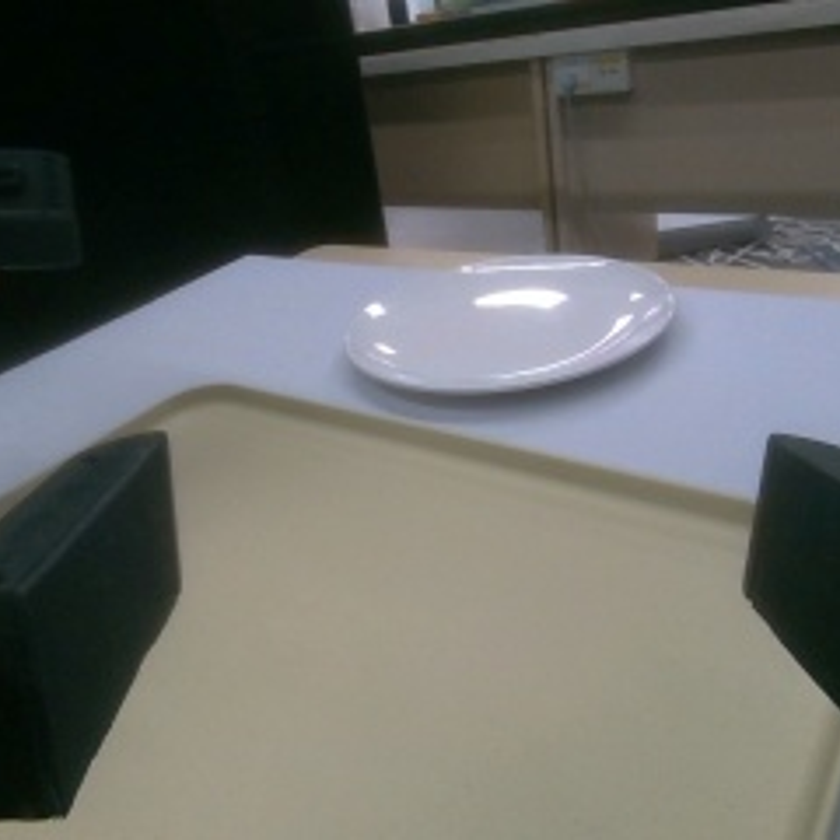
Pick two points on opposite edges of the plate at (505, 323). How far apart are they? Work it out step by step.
Physical size ≈ 19.2 cm
Edges: (351, 325), (666, 325)
Size in pixels = 666 − 351 = 315 px
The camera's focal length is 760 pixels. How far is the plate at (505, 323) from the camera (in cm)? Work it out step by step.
Distance = focal length × physical size ÷ size in pixels = 760 × 19.2 ÷ 315 = 46.3 cm
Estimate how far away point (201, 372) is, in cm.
49.1
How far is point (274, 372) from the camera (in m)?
0.47
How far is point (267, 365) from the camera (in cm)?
48.4
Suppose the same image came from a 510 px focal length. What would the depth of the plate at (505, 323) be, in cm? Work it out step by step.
Distance = focal length × physical size ÷ size in pixels = 510 × 19.2 ÷ 315 = 31.1 cm
